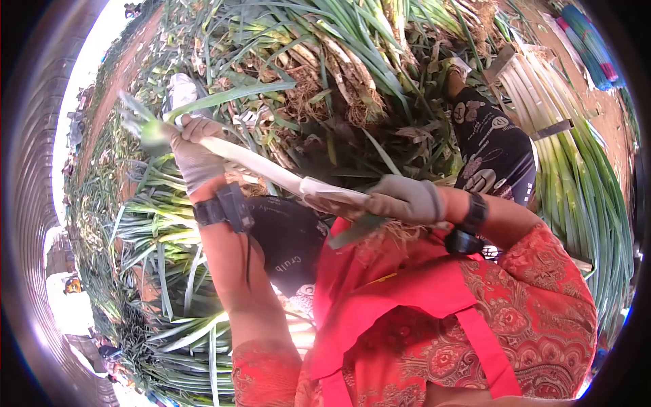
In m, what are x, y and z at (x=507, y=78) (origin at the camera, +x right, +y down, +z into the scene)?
(0.561, -0.386, 0.386)

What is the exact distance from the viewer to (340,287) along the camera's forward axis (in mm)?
374

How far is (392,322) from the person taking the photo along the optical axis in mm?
211

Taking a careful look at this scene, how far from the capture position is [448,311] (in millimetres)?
171

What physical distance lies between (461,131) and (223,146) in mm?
612

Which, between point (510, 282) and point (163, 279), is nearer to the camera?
point (510, 282)

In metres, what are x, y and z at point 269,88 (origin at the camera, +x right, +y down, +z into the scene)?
(-0.166, -0.305, 0.491)

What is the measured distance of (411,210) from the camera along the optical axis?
247mm

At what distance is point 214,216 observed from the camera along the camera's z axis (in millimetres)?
265

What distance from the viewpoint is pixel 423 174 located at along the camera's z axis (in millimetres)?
569

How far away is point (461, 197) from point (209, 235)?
36.6 cm

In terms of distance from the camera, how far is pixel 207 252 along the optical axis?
26.9 centimetres

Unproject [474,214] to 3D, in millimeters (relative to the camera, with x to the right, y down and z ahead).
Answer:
(205, 19, 245)

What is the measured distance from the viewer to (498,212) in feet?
0.781

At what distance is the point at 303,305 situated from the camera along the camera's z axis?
14.80 inches

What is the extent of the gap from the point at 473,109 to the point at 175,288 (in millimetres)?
1318

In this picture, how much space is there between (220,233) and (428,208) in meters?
0.289

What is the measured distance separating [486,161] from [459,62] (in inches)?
20.78

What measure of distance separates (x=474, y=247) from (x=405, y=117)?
478 millimetres
